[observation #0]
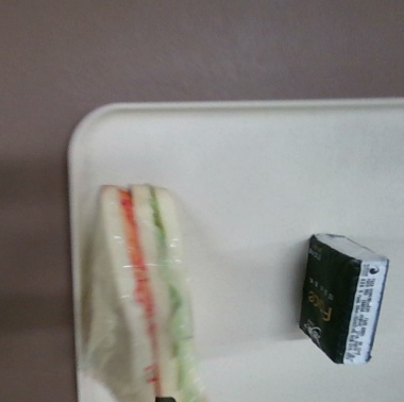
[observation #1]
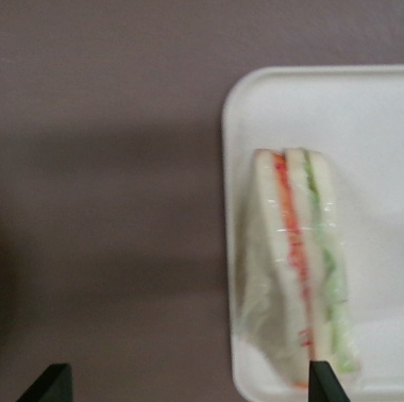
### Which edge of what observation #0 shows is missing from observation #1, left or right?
Right.

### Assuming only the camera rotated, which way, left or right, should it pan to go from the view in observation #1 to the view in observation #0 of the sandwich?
Right.

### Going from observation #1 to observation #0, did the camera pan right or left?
Right.

